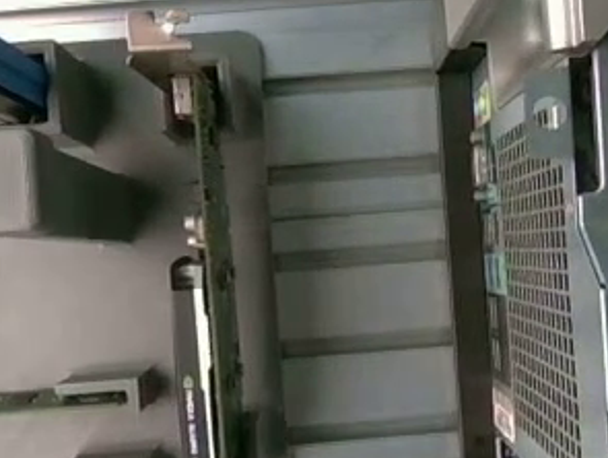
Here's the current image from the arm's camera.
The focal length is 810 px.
**Question:** How far from the camera would you say point (x=97, y=324) is?
**Answer:** 0.372m

**Question:** Depth reading at point (x=567, y=246)?
**Answer:** 0.226m

**Question:** Give me the depth of point (x=200, y=131).
**Answer:** 0.293m

**Question:** Give the depth of point (x=336, y=168) relative to the camera.
**Answer:** 0.372m

